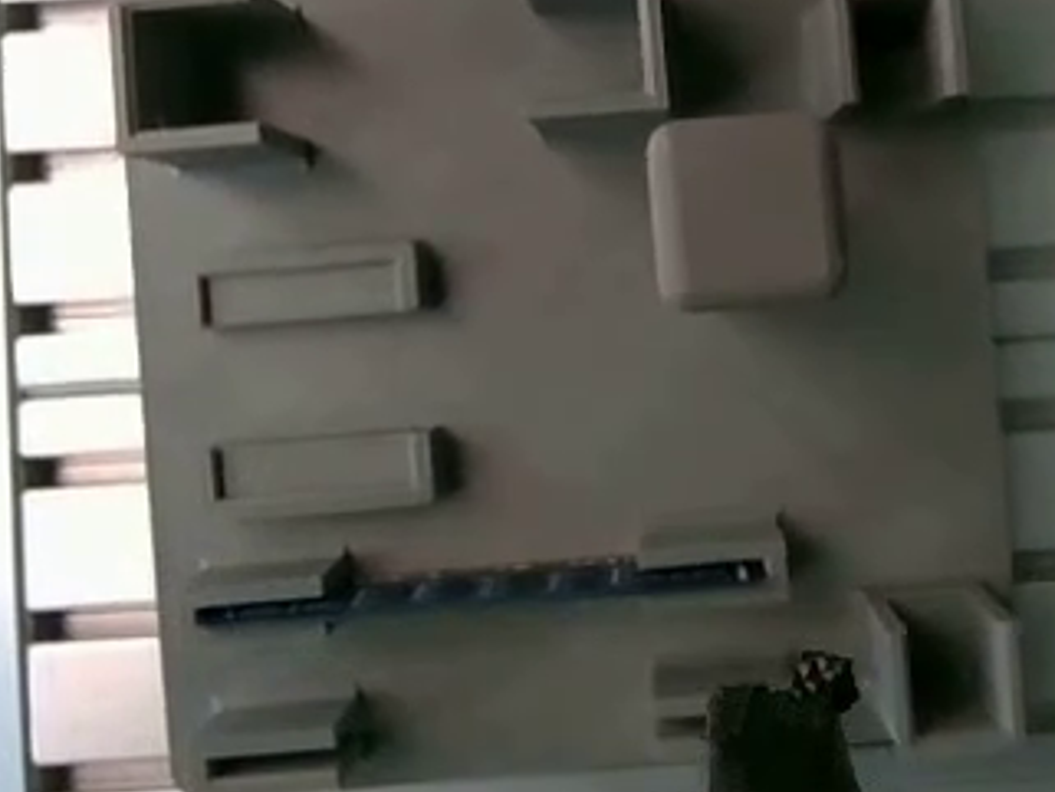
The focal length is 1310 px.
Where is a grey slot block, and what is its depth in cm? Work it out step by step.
Pixel: (336, 474)
Endpoints: (214, 482), (440, 468)
Size in the image = √((440 - 214)² + (482 - 468)²) = 226 px
Physical size ≈ 5.7 cm
Distance = focal length × physical size / size in the image = 1310 × 5.7 / 226 = 33.0 cm
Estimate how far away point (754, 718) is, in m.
0.159
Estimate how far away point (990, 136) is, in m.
0.344
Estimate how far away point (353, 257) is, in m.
0.321
